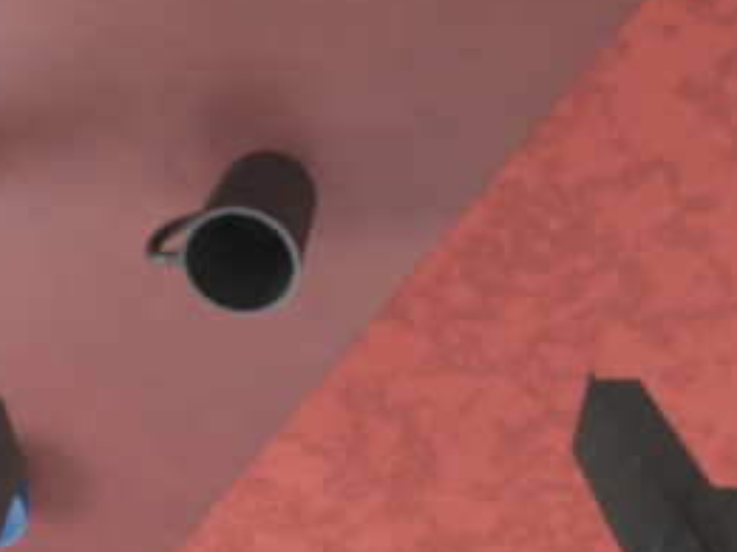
Q1. Measure how far the surface at (151,343) and the mug at (242,244) are from each other. In cm, please. Return JSON.
A1. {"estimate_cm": 13.7}

Q2. Measure how far the surface at (137,157) and the surface at (443,32) are from each other. In cm, please. Return JSON.
A2. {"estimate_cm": 22.5}

Q3. Measure how far the surface at (420,151) and the surface at (415,117) are from each other. In cm, please. Return JSON.
A3. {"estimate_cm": 2.4}

Q4. Measure how far the surface at (97,131) and the surface at (721,89) are from each other. In cm, please. Return JSON.
A4. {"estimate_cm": 100.1}

Q5. Say the depth of the mug at (242,244). In cm, please. Return JSON.
A5. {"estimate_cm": 46.6}

Q6. please estimate depth for the surface at (443,32)
In cm, please. Return JSON.
A6. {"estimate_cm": 41.2}

Q7. Say which is more distant from the camera: the surface at (151,343) or the surface at (415,117). Return JSON.
A7. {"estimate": "surface at (151,343)"}

Q8. Can you tell how far the surface at (97,131) is from the camera? In cm, please. Return JSON.
A8. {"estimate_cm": 44.6}

